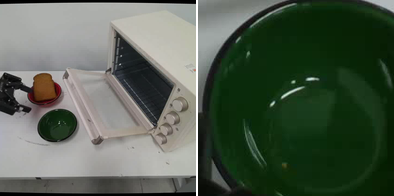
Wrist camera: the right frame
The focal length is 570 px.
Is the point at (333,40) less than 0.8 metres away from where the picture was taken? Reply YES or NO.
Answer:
YES.
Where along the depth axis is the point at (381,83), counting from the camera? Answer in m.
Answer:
Roughly 0.38 metres.
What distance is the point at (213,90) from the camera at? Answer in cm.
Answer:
About 33 centimetres.
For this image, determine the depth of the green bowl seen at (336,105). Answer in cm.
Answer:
39 centimetres, roughly.
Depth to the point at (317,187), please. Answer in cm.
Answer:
Estimated at 37 centimetres.
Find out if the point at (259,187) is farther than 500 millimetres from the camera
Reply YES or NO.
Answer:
NO.
